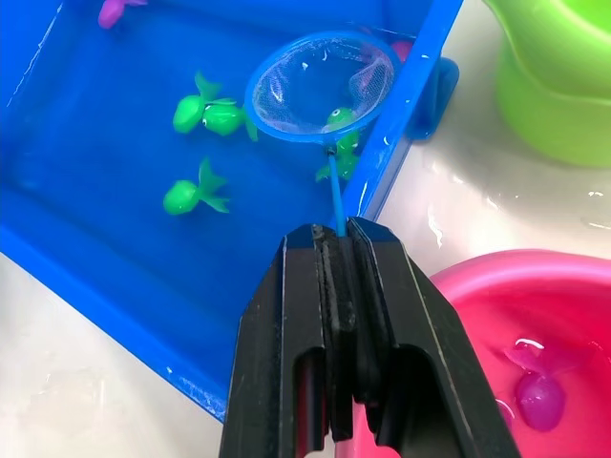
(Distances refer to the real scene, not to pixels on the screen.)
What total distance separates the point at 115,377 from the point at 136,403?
2.3 cm

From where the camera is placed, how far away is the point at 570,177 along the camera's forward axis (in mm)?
185

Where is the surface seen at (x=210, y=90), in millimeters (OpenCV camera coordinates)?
(-58, -83, 227)

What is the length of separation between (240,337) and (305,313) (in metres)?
0.011

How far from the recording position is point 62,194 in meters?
0.258

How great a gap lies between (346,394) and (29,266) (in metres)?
0.158

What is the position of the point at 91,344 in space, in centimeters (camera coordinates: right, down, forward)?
(-14.1, 7.8, 24.4)

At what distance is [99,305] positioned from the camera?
14.1 cm

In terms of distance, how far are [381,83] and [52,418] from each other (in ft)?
0.935

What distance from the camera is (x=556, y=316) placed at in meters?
0.148

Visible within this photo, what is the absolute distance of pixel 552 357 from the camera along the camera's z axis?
0.158m

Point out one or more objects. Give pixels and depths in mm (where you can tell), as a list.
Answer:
- net [321,86]
- green fish [340,117]: 171 mm
- pink fish [539,398]: 156 mm

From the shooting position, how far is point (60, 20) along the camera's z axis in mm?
263

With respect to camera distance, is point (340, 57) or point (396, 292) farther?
point (340, 57)

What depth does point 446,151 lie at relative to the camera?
203 millimetres

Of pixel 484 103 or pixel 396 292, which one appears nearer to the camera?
pixel 396 292

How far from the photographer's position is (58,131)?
27.6cm

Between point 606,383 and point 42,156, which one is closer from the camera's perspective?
point 606,383
